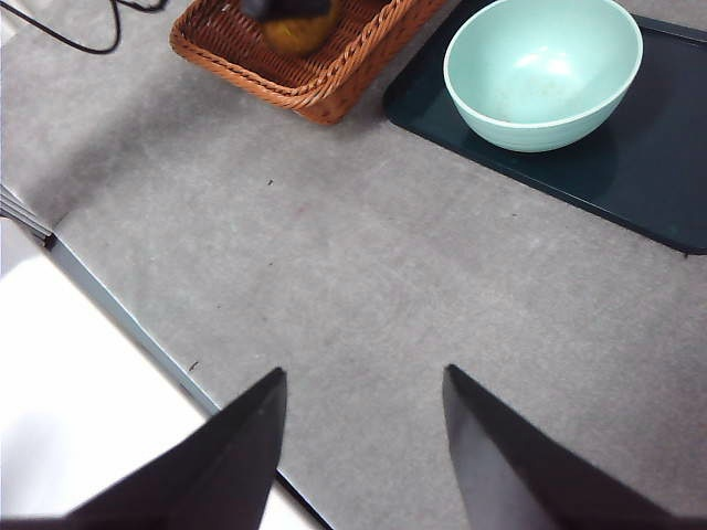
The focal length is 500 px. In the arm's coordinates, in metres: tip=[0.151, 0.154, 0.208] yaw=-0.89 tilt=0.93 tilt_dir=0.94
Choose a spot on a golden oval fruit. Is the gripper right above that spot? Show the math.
Golden oval fruit: at (292, 32)
Spot straight below the gripper: (468, 478)
Gap right in the image ≈ -0.104 m
Gap up in the image ≈ 0.342 m
Image right, in the arm's axes = (cos(yaw), sin(yaw)) = (cos(-0.89), sin(-0.89)) = (0.629, -0.777)
Image up, in the arm's axes = (-sin(yaw), cos(yaw)) = (0.777, 0.629)
Move = gap right · image right + gap up · image up = -0.104 · (0.629, -0.777) + 0.342 · (0.777, 0.629) = (0.200, 0.296) m
New position = tip + move = (0.151, 0.154) + (0.200, 0.296) = (0.351, 0.450) m
Length of the move = √(0.200² + 0.296²) = 0.357 m
Lined up (within 0.02 m)? 0.357 ≥ 0.02, so no
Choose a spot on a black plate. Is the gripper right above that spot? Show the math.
Black plate: at (651, 165)
Spot straight below the gripper: (468, 478)
Gap right in the image ≈ 0.137 m
Gap up in the image ≈ 0.184 m
Image right, in the arm's axes = (cos(yaw), sin(yaw)) = (cos(-0.89), sin(-0.89)) = (0.629, -0.777)
Image up, in the arm's axes = (-sin(yaw), cos(yaw)) = (0.777, 0.629)
Move = gap right · image right + gap up · image up = 0.137 · (0.629, -0.777) + 0.184 · (0.777, 0.629) = (0.229, 0.009) m
New position = tip + move = (0.151, 0.154) + (0.229, 0.009) = (0.380, 0.163) m
Length of the move = √(0.229² + 0.009²) = 0.229 m
Lined up (within 0.02 m)? 0.229 ≥ 0.02, so no
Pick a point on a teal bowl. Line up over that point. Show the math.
Teal bowl: at (540, 67)
Spot straight below the gripper: (468, 478)
Gap right in the image ≈ 0.085 m
Gap up in the image ≈ 0.283 m
Image right, in the arm's axes = (cos(yaw), sin(yaw)) = (cos(-0.89), sin(-0.89)) = (0.629, -0.777)
Image up, in the arm's axes = (-sin(yaw), cos(yaw)) = (0.777, 0.629)
Move = gap right · image right + gap up · image up = 0.085 · (0.629, -0.777) + 0.283 · (0.777, 0.629) = (0.273, 0.112) m
New position = tip + move = (0.151, 0.154) + (0.273, 0.112) = (0.424, 0.266) m
Length of the move = √(0.273² + 0.112²) = 0.295 m
Lined up before moving (within 0.02 m)? 0.295 ≥ 0.02, so no
